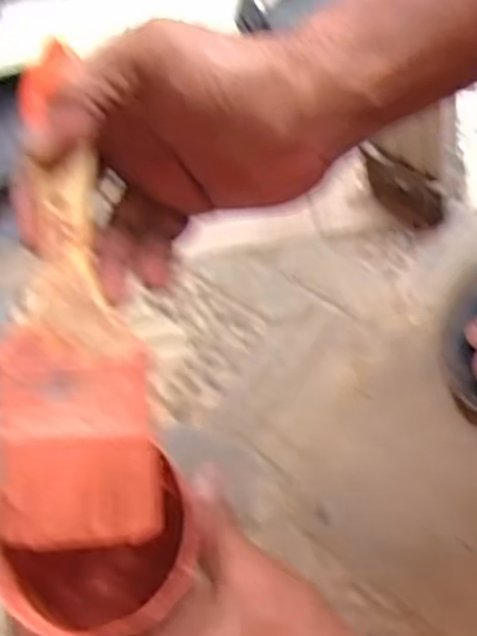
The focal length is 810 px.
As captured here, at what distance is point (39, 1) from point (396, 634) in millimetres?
509

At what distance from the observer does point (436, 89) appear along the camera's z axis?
0.345m

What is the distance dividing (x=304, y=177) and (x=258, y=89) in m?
0.048

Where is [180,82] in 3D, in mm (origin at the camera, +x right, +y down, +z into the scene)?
(-22, -89, 307)

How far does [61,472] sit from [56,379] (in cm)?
3.8

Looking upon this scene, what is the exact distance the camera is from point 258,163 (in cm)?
33.4

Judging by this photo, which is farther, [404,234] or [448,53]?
[404,234]

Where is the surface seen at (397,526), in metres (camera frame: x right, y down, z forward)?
(0.095, 0.124, 0.484)

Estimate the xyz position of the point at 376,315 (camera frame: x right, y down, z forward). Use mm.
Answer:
(91, -2, 531)

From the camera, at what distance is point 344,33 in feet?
1.069

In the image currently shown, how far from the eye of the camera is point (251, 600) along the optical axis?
35.4 centimetres

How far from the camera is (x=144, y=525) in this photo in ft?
1.118

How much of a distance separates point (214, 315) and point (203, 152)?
0.207 meters

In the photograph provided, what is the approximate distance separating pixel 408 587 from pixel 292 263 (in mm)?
214

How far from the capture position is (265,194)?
13.76 inches

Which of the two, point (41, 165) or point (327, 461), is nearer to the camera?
point (41, 165)

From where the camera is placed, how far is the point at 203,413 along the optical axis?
50.9 cm

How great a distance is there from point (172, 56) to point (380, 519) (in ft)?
1.003

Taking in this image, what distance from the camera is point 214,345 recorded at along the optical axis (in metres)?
0.528

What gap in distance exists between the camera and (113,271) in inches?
13.91

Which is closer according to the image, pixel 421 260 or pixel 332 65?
pixel 332 65

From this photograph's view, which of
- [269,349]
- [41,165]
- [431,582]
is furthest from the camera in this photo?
[269,349]

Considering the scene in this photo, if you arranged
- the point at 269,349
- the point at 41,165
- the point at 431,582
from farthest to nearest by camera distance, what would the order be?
the point at 269,349
the point at 431,582
the point at 41,165
